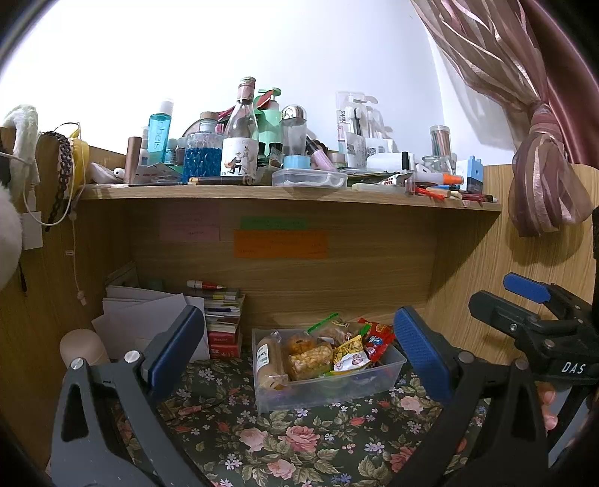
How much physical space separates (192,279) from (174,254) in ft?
0.229

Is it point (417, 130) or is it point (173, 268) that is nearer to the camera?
point (173, 268)

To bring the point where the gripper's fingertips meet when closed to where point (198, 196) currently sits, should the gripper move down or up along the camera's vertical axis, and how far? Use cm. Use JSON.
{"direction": "up", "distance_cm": 9.0}

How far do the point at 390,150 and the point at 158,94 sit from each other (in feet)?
1.841

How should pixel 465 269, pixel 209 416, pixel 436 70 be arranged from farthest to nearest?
1. pixel 436 70
2. pixel 465 269
3. pixel 209 416

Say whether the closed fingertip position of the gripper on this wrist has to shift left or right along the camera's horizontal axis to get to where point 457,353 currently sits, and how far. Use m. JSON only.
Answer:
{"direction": "right", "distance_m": 0.057}

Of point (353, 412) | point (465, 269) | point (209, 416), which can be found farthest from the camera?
point (465, 269)

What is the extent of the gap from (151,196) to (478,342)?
662 millimetres

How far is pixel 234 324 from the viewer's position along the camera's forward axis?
412 millimetres

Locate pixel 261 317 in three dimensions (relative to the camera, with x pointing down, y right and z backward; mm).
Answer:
(177, -90, -520)

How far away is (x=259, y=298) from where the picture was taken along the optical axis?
51.2 centimetres

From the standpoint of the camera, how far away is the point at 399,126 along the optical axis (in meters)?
0.499

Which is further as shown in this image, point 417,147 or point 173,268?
point 417,147

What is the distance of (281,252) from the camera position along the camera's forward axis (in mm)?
500

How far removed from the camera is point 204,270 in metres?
0.480

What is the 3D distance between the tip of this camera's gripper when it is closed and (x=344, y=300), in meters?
0.441

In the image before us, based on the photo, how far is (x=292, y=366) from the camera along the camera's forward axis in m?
0.324

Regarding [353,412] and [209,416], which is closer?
[209,416]

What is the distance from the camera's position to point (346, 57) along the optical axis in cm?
44.3

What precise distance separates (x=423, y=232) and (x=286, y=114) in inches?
17.34

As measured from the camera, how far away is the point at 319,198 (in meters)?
0.273

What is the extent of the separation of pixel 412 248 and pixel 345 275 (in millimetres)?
195

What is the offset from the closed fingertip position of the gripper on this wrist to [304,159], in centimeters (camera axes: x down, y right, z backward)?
(-13.9, 0.6, -14.7)

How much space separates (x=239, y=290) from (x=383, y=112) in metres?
0.555

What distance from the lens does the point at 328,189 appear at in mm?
271

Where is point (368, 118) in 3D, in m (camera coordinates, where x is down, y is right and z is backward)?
(-0.266, 0.148, -0.429)

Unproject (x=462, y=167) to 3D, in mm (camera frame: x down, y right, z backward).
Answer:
(-160, 350, -386)
